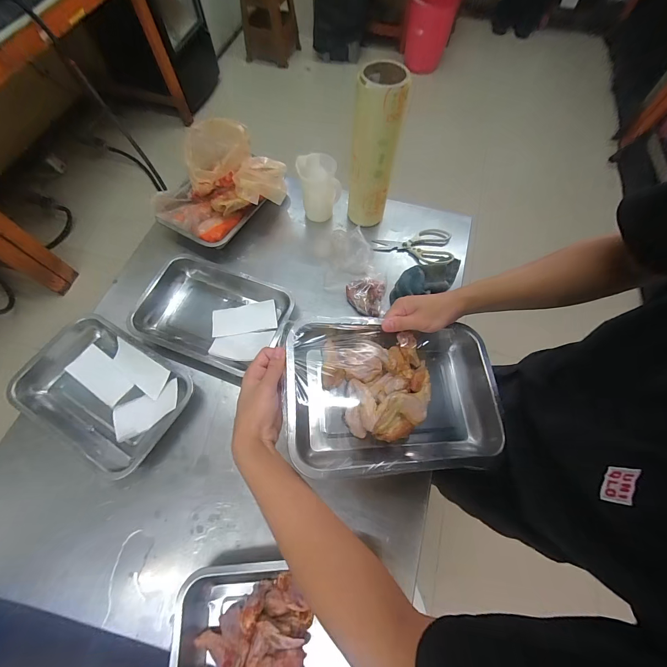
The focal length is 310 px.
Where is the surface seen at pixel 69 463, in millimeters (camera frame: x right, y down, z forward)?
(-482, 237, 564)

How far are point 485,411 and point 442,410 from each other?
6.2 centimetres

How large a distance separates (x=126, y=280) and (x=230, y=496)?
557 mm

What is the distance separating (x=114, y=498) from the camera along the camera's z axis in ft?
1.80

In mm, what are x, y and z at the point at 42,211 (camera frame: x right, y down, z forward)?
(-1645, -692, 1746)

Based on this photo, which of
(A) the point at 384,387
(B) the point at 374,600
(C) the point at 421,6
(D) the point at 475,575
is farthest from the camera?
(C) the point at 421,6

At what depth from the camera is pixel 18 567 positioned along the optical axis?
1.654 feet

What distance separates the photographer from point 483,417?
46.9cm

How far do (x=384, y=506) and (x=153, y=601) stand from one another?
1.314 ft

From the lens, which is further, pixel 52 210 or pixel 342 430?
pixel 52 210

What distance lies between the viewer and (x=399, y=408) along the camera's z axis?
0.41 metres

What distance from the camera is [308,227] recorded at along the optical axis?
804mm

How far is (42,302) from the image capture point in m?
1.64

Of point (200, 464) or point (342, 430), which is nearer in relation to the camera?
point (342, 430)

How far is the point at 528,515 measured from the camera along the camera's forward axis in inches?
16.03

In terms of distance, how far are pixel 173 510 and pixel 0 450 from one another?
1.129 ft

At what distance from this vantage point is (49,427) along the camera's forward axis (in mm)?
567

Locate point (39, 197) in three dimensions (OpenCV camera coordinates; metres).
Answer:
(-1.728, -0.802, 1.818)

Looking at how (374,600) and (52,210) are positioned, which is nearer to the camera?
(374,600)

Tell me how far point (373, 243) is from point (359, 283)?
5.54 inches

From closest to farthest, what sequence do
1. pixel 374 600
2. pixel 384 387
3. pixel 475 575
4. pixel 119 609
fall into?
pixel 374 600 < pixel 384 387 < pixel 119 609 < pixel 475 575

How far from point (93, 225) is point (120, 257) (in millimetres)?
217

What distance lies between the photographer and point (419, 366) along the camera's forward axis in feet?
1.62
